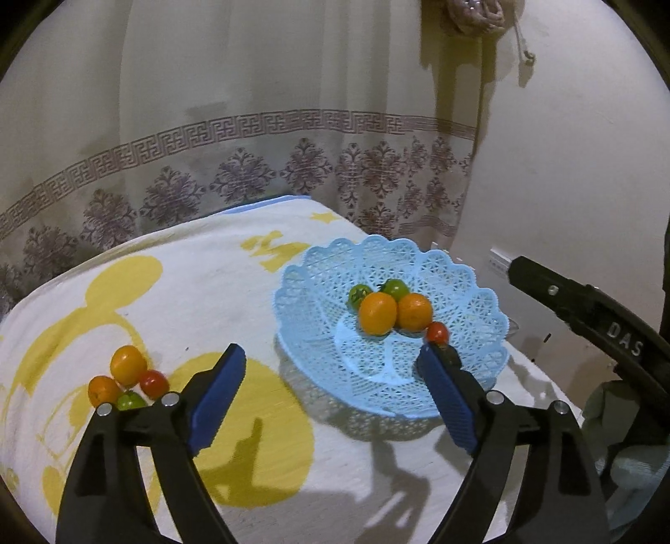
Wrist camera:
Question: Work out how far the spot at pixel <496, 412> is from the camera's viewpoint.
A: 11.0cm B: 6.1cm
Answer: B

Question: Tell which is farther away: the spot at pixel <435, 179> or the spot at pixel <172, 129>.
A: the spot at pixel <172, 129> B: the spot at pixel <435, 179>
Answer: B

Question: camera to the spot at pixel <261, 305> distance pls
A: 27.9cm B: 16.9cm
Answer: A

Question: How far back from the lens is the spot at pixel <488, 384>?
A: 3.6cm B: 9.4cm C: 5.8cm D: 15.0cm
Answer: D

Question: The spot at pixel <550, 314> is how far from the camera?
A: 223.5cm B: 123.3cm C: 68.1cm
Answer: C

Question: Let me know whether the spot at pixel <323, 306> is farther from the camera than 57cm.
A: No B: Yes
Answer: A

